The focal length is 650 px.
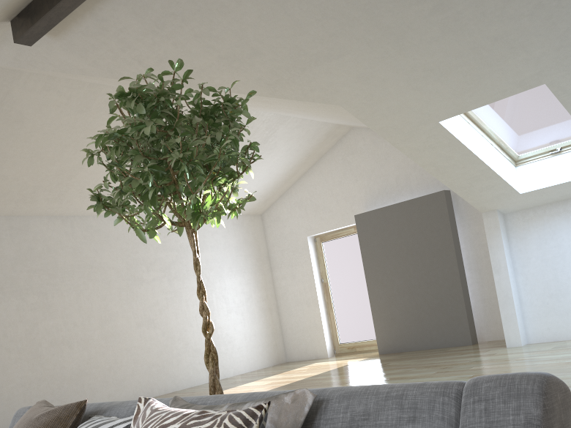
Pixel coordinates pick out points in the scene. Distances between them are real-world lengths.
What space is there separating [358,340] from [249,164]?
869cm

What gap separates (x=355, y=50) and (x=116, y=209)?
3379 millimetres

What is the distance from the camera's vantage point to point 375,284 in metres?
10.1

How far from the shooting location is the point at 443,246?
932cm

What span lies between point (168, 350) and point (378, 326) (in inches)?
129

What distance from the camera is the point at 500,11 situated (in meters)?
5.06

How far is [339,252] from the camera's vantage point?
36.8ft

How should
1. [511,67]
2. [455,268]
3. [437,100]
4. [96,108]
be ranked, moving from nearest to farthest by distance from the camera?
[511,67], [437,100], [96,108], [455,268]

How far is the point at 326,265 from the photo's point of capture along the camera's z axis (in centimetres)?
1139

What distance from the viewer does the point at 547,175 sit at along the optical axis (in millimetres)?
7446

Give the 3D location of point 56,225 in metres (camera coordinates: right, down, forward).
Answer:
(-3.16, 0.17, 9.04)

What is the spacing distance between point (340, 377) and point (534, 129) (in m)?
3.60

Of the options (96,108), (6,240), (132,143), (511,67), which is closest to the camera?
(132,143)

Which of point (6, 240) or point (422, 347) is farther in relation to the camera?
point (422, 347)

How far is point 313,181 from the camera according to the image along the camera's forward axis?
11320mm

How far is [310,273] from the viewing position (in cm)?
1138

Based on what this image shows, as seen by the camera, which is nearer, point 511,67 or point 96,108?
point 511,67

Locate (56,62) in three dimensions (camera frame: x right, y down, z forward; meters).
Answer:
(-2.08, -1.36, 6.15)

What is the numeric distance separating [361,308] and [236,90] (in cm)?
565

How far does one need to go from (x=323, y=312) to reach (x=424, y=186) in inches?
115

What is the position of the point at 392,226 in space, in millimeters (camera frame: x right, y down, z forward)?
(1629, 192, 9888)

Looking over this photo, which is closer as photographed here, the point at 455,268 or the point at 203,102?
the point at 203,102

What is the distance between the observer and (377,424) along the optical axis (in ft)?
5.20
